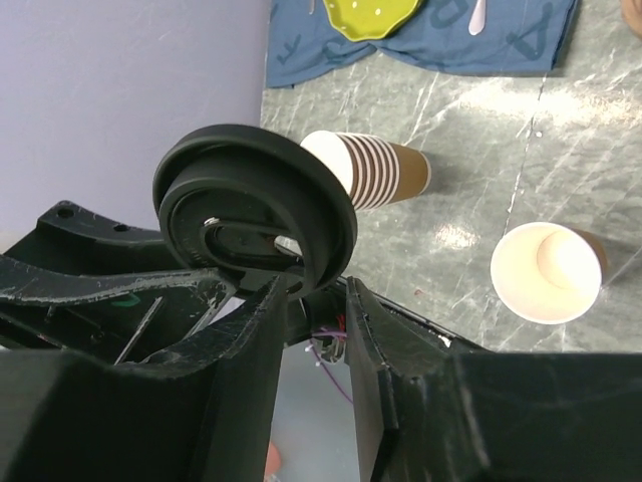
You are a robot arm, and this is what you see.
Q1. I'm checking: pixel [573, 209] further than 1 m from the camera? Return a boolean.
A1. false

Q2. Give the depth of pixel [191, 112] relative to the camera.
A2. Maybe 0.70 m.

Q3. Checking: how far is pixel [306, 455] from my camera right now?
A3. The camera is 0.77 m from pixel [306, 455].

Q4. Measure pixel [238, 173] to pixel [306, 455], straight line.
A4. Somewhere around 0.77 m.

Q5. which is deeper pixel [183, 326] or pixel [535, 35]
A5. Pixel [535, 35] is deeper.

